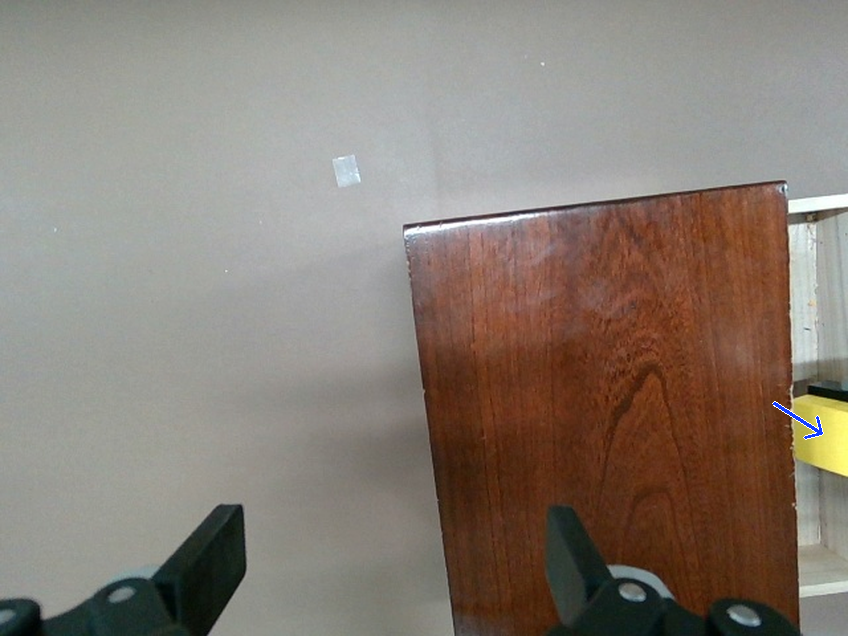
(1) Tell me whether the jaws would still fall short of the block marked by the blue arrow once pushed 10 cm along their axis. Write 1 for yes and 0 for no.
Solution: 1
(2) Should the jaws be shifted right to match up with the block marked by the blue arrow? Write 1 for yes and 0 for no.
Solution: 1
